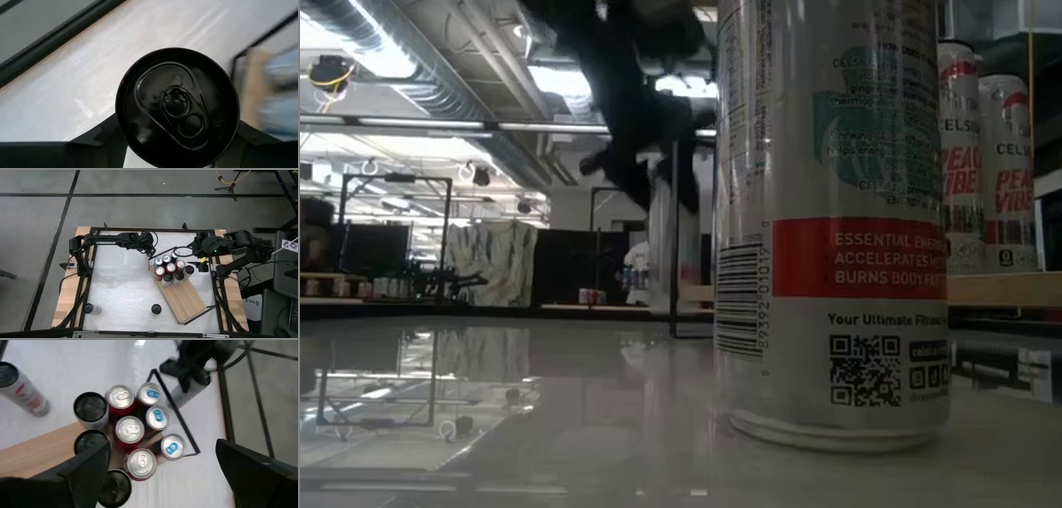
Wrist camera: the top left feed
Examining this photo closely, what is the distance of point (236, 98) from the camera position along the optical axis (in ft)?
0.236

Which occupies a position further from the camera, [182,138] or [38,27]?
[38,27]

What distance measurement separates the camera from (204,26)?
0.281 meters

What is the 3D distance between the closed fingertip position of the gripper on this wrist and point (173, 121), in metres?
0.034

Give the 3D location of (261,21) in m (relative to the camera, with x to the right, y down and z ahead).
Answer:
(0.215, -0.122, 0.288)

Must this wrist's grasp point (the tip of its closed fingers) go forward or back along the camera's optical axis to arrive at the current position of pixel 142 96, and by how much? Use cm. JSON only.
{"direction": "back", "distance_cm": 3.0}

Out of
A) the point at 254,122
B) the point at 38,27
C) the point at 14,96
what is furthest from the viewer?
the point at 38,27

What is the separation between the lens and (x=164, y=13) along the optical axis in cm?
28.5

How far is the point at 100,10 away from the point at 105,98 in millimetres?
159

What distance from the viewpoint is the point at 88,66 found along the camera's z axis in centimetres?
25.3

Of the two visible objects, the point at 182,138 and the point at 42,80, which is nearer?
the point at 182,138

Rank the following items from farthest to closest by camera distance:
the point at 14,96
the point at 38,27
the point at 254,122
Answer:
the point at 38,27 → the point at 14,96 → the point at 254,122

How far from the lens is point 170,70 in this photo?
0.080 m

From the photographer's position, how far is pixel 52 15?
0.265 m

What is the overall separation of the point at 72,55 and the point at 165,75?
0.231 meters

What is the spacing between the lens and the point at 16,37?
25.6 centimetres

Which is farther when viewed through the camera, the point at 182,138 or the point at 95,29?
the point at 95,29

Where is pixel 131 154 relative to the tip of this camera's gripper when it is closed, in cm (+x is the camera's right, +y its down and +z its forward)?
(-3.8, 8.3, 11.3)

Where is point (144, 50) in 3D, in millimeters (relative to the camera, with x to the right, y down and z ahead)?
(-11, -62, 265)

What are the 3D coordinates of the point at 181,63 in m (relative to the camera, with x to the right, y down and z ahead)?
(0.017, -0.012, 0.081)

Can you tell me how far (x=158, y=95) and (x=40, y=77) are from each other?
24.9cm

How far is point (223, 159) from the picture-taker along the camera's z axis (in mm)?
74

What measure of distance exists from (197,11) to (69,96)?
0.276 meters

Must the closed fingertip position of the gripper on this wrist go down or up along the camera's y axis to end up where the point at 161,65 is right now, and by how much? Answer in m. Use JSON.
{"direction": "up", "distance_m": 0.030}

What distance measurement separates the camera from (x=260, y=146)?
0.054 metres

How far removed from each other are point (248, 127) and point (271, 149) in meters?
0.025

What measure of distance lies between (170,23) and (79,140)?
0.877ft
